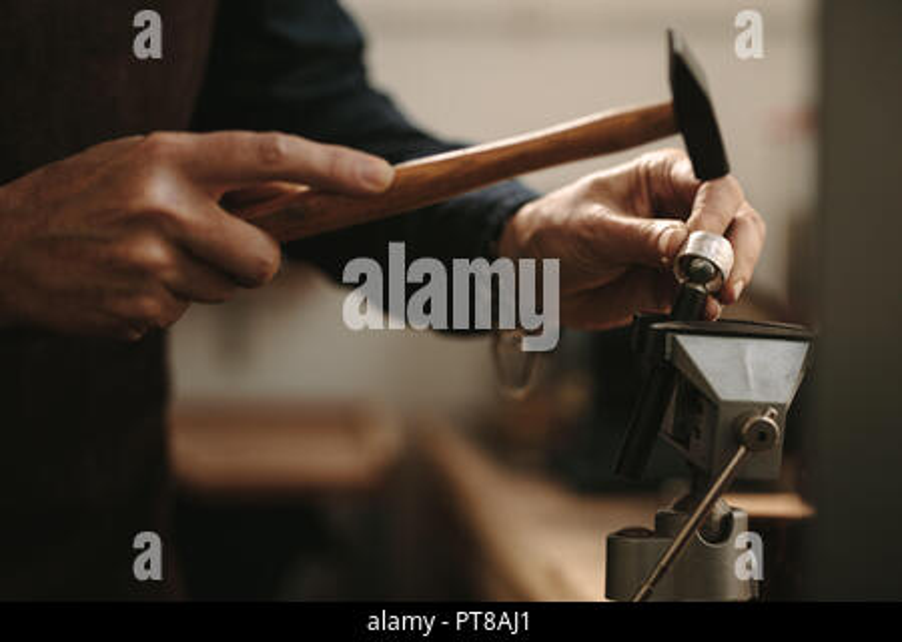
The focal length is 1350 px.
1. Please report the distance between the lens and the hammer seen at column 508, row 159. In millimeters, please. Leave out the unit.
746
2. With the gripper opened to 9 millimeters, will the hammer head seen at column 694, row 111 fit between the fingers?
No.
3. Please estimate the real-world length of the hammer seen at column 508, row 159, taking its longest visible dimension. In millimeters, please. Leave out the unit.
269
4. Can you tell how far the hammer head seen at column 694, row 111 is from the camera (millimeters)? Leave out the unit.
715
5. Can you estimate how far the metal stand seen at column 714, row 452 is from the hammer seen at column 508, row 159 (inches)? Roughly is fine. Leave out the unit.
8
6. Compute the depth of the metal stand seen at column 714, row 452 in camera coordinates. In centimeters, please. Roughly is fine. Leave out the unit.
67
